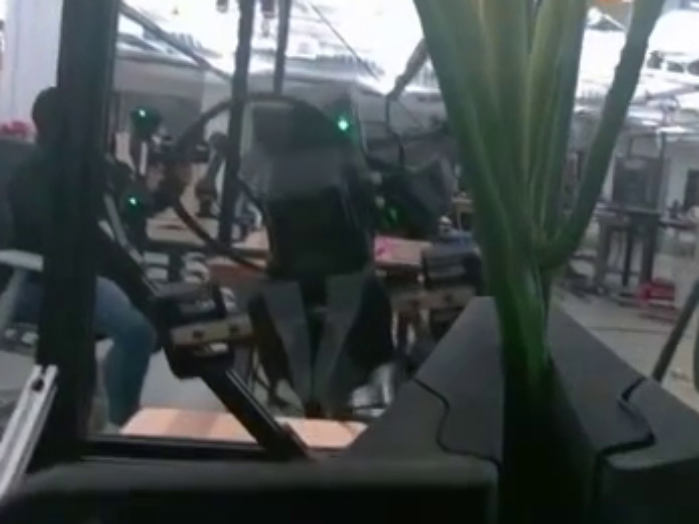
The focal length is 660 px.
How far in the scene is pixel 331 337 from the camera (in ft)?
1.120

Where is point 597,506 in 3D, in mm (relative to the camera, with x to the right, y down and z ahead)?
(25, 24, 62)

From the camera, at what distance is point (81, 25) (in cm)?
56.6

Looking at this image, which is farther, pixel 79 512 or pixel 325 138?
pixel 325 138

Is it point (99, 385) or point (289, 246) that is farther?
point (99, 385)

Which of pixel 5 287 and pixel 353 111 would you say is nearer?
pixel 353 111

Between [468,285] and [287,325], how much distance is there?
0.343 ft

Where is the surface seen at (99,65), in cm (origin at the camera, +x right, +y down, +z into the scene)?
(-20.7, -16.7, 57.3)

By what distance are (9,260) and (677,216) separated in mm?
4095

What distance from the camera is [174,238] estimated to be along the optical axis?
2.373m

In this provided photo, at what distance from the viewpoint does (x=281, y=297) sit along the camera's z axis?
0.353 meters

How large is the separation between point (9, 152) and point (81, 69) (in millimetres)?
2298

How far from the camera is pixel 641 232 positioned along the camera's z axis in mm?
4531

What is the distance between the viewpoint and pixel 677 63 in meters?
4.353

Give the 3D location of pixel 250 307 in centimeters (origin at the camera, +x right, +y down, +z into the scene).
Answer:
(-5.2, 2.4, 37.0)

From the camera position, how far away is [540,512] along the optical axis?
8.0 centimetres

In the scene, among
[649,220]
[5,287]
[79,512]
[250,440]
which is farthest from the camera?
[649,220]

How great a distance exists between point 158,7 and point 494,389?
14.068 feet

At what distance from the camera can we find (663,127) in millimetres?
4426

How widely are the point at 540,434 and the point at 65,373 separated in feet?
1.950

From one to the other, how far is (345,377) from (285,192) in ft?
0.355

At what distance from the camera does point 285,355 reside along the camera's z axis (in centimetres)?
34.7

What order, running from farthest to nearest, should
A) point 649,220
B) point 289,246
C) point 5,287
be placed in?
point 649,220 > point 5,287 > point 289,246
